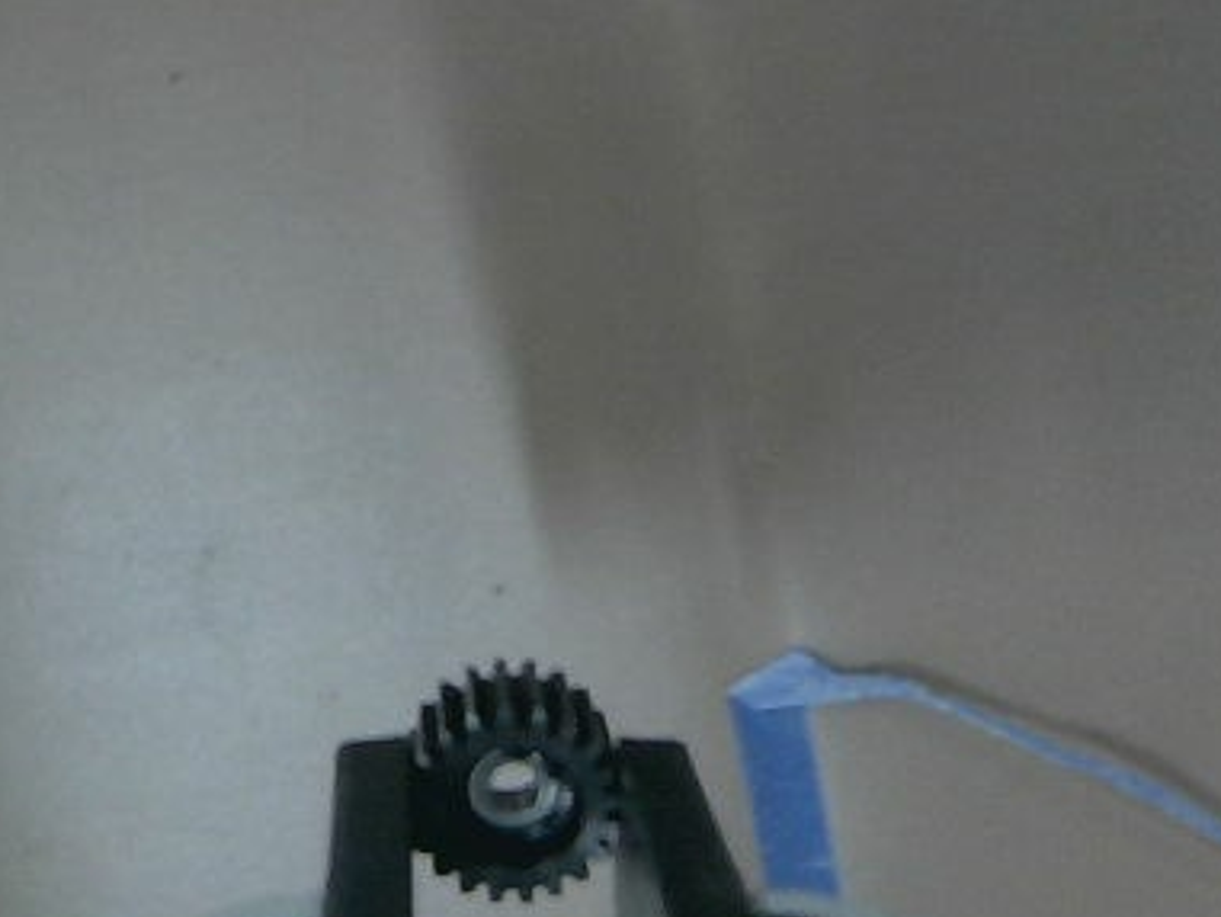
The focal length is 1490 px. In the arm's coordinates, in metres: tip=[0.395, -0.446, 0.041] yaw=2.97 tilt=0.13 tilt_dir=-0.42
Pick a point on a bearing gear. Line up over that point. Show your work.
Bearing gear: at (517, 796)
Spot straight below the gripper: (510, 835)
Error right in the picture ≈ 0.001 m
Error up in the picture ≈ 0.007 m
Picture right, in the arm's axes = (cos(yaw), sin(yaw)) = (cos(2.97), sin(2.97)) = (-0.985, 0.171)
Picture up, in the arm's axes = (-sin(yaw), cos(yaw)) = (-0.171, -0.985)
Move = error right × picture right + error up × picture up = 0.001 × (-0.985, 0.171) + 0.007 × (-0.171, -0.985) = (-0.002, -0.007) m
New position = tip + move = (0.395, -0.446) + (-0.002, -0.007) = (0.393, -0.453) m
Length of the move = √((-0.002)² + (-0.007)²) = 0.007 m
Lined up to begin with (within 0.02 m)? 0.007 < 0.02, so yes
